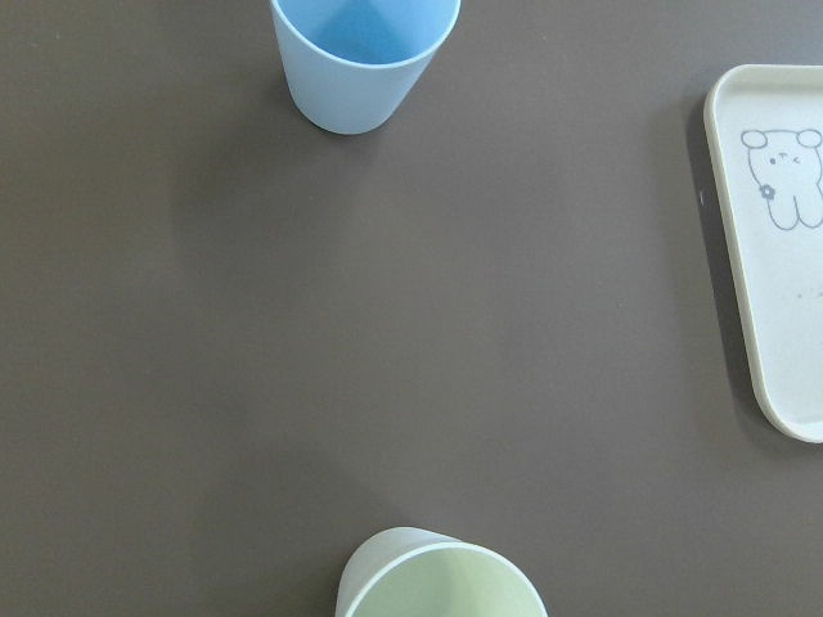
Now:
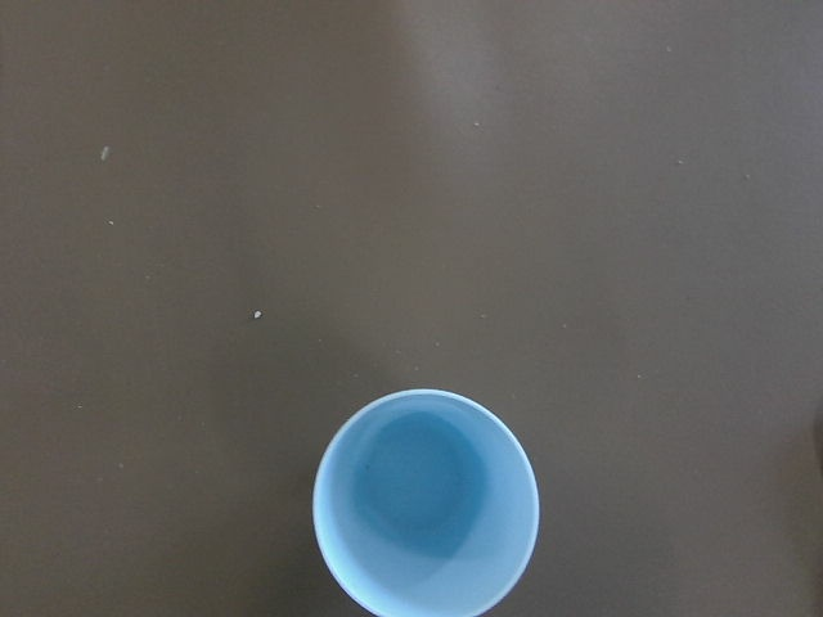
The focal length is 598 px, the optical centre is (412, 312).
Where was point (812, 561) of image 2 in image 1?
[674, 199]
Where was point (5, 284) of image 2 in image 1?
out of view
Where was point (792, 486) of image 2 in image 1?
[663, 140]
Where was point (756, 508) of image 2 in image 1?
[633, 152]
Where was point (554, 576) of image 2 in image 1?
[463, 181]
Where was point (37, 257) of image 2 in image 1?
out of view
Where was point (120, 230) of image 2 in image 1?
out of view
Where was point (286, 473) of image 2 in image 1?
[224, 62]
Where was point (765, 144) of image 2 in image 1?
out of view
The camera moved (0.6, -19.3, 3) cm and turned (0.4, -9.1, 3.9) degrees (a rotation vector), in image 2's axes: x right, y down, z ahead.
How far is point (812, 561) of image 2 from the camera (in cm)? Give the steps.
In image 1: (674, 199)
Lens distortion: small
Without the rotation = (674, 199) rotated by (-0.4, 9.1, -3.9) degrees = (787, 171)
Disparity in y = 171 - 561 = -390 px
Pixels from centre = 171 - 312 = -141 px
Depth = (focal length * move down - pixels from centre * move ahead) / disparity = (598 * (-19.3) - (-141) * 3) / (-390) = (-11541.4 - (-423)) / (-390) = -11118.4 / (-390) = 28.5 cm
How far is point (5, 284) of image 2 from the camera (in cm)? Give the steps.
In image 1: out of view, so can't triangulate
Estimated depth ~ 28.9 cm
